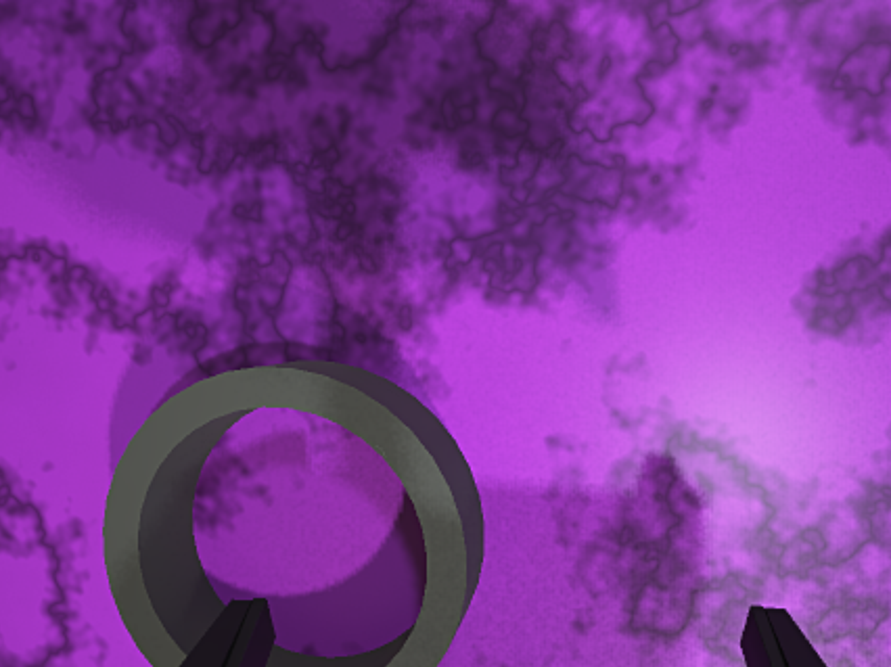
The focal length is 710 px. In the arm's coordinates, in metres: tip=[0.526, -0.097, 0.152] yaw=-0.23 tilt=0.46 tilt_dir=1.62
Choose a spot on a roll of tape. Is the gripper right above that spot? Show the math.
Roll of tape: pixel (183, 590)
Spot straight below the gripper: (547, 507)
Gap right in the picture ≈ -0.100 m
Gap up in the picture ≈ -0.025 m
Picture right, in the arm's axes = (cos(yaw), sin(yaw)) = (cos(-0.23), sin(-0.23)) = (0.974, -0.228)
Picture up, in the arm's axes = (-sin(yaw), cos(yaw)) = (0.228, 0.974)
Move = gap right × picture right + gap up × picture up = -0.100 × (0.974, -0.228) + (-0.025) × (0.228, 0.974) = (-0.103, -0.002) m
Goal = tip + move = (0.526, -0.097) + (-0.103, -0.002) = (0.423, -0.099) m
Distance to move = √((-0.103)² + (-0.002)²) = 0.103 m
Lined up (within 0.02 m)? 0.103 ≥ 0.02, so no
